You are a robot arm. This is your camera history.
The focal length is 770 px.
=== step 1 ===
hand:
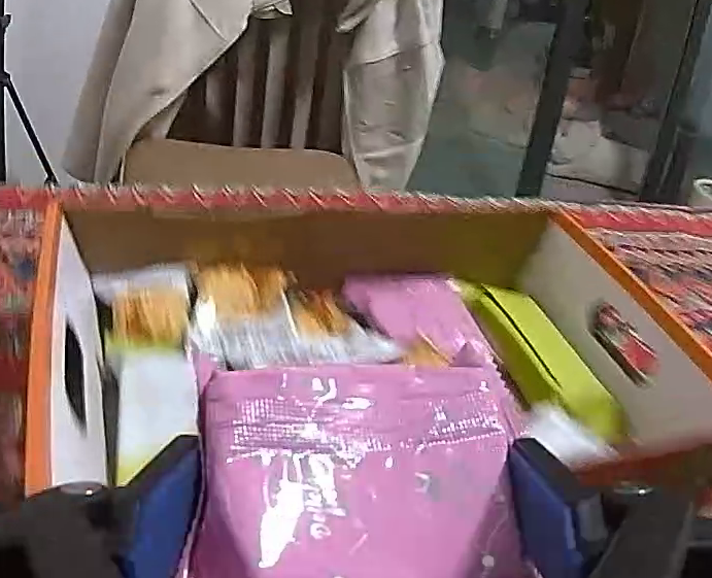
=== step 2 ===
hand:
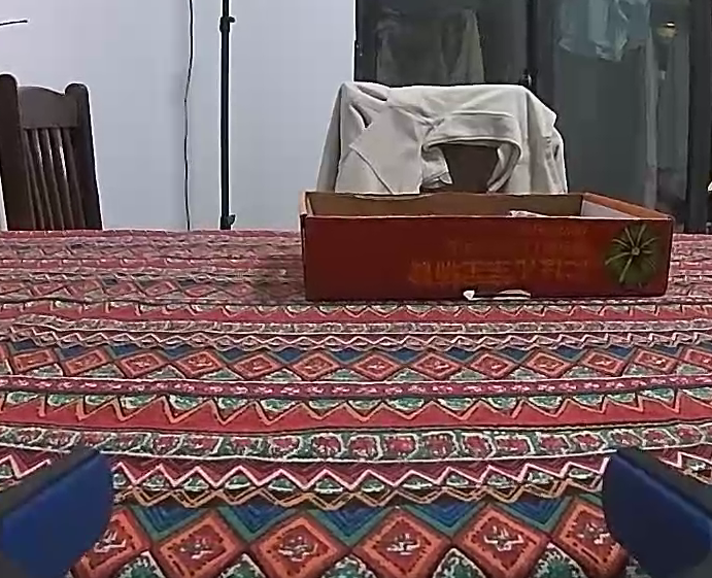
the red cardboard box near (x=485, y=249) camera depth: 24.4 inches
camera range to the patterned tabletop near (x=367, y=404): 15.6 inches
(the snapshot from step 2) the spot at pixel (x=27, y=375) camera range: 16.8 inches
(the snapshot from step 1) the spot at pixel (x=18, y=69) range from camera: 62.2 inches
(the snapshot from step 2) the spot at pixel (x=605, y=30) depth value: 104.6 inches
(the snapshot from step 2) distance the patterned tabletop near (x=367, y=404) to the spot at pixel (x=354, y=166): 49.0 inches
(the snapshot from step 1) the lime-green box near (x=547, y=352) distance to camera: 17.2 inches
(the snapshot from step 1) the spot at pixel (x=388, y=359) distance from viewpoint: 16.1 inches
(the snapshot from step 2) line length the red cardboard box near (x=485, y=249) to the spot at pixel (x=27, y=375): 14.5 inches
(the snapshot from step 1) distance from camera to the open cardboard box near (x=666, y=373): 15.5 inches
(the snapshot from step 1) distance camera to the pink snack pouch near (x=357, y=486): 5.4 inches
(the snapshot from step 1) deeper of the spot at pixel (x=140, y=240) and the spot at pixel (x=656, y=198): The spot at pixel (x=656, y=198)
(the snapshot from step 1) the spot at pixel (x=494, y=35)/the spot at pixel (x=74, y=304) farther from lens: The spot at pixel (x=494, y=35)
